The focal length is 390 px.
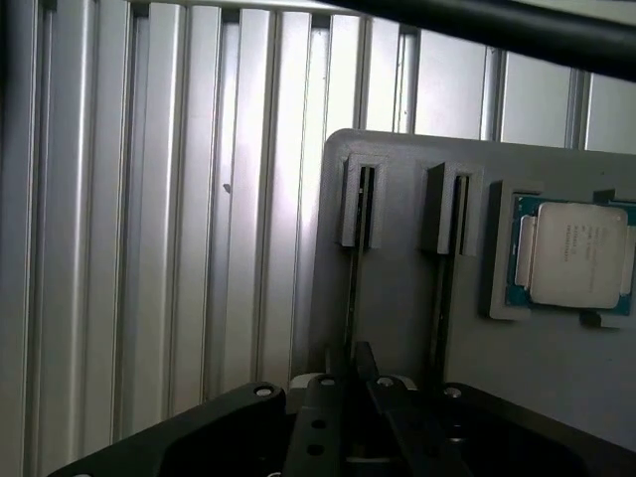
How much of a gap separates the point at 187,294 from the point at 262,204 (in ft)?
0.177

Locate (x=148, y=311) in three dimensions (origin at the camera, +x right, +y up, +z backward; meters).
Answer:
(-0.077, -0.031, -0.178)

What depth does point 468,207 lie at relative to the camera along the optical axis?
0.148m

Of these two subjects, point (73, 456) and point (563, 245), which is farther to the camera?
point (73, 456)

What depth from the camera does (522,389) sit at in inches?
6.86

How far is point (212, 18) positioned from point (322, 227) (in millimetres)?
106

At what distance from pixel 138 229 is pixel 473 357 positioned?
16.2 centimetres

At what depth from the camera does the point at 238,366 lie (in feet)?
0.588

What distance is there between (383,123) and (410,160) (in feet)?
0.072

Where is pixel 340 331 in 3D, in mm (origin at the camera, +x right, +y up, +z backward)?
(10, -39, -172)

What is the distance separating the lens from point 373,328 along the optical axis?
172 millimetres

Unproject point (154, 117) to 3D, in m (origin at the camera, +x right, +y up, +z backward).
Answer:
(-0.073, 0.056, -0.174)

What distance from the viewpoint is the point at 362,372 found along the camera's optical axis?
12.3 centimetres

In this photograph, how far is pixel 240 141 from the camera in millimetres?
176

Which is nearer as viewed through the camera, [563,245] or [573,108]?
[563,245]

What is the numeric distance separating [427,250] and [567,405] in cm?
9.9

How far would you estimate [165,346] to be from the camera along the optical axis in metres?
0.178

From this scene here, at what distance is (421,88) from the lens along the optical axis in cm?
17.5

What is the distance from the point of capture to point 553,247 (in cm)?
15.8

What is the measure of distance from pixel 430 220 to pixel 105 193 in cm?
14.3
